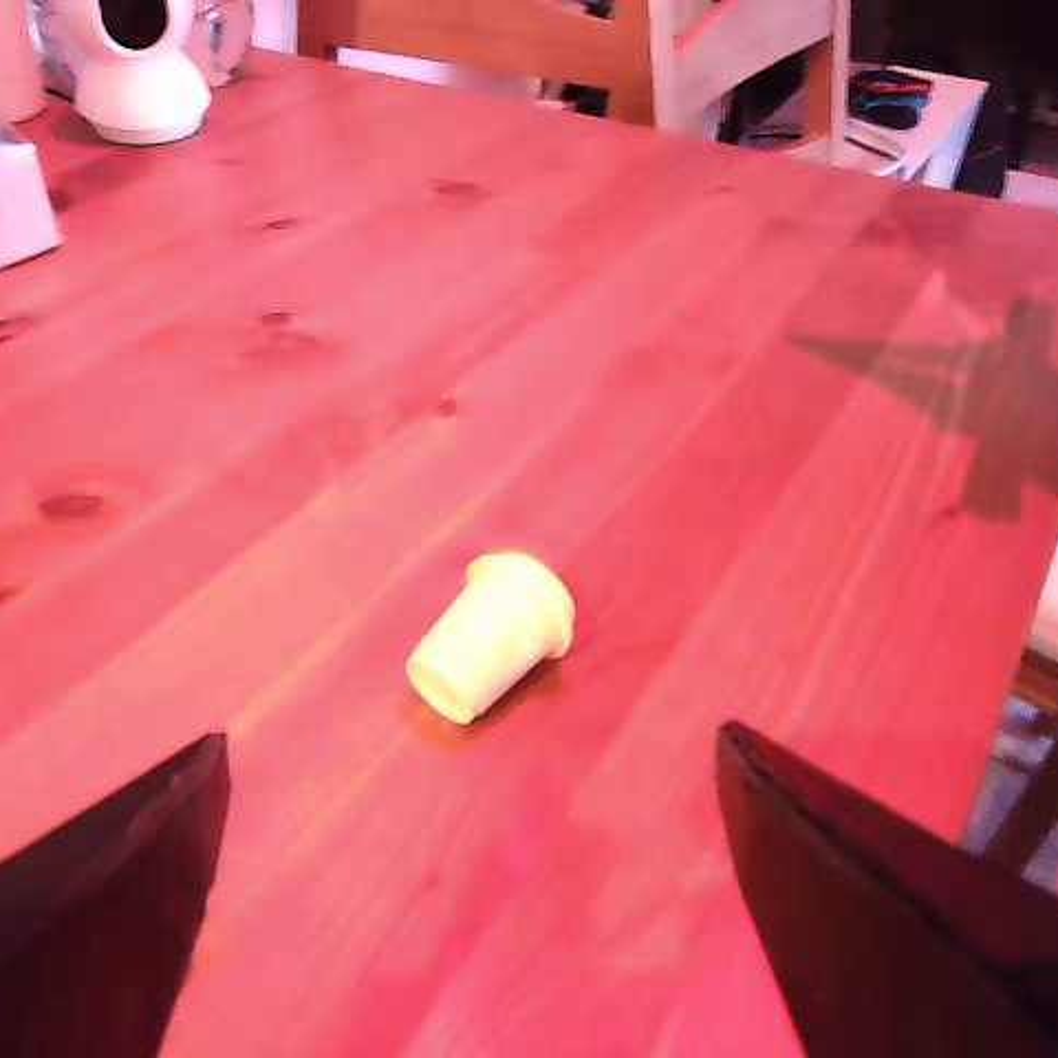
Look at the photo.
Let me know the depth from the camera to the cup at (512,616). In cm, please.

Its depth is about 27.5 cm.

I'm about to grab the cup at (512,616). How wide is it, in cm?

Close to 2.8 cm.

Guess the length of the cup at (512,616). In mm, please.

Around 51 mm long.

